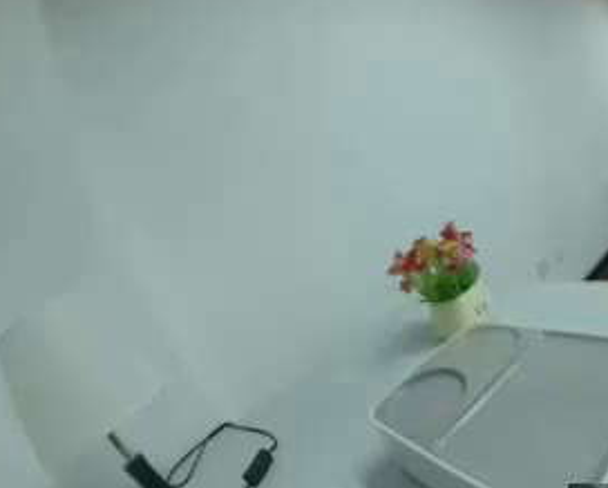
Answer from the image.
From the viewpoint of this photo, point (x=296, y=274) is 100 cm away.
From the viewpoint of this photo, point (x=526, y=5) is 155 cm away.
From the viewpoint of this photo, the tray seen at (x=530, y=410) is 21 cm away.
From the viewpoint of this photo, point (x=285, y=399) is 69 cm away.
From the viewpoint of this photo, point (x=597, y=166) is 167 cm away.
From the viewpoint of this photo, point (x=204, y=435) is 70 cm away.
